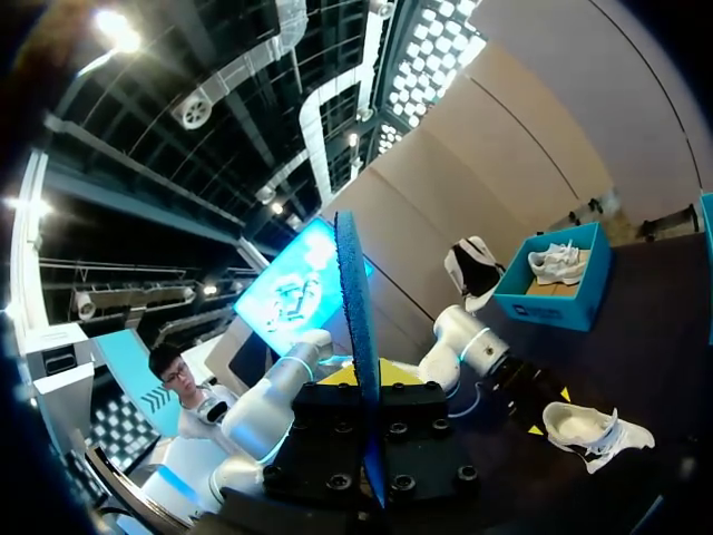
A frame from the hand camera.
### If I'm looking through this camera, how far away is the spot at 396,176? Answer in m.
Roughly 2.10 metres

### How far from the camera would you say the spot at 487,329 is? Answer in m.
Roughly 0.48 metres

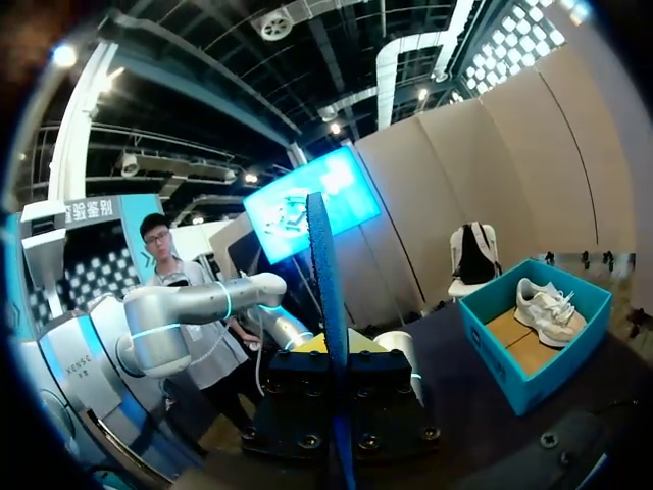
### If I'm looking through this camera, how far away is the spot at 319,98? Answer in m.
Roughly 4.52 metres

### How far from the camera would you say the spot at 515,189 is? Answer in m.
Roughly 1.54 metres

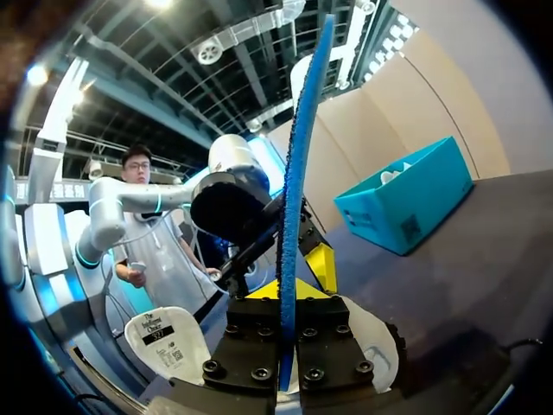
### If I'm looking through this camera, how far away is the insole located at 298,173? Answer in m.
Roughly 0.07 metres

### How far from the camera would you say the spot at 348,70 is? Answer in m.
Roughly 4.10 metres

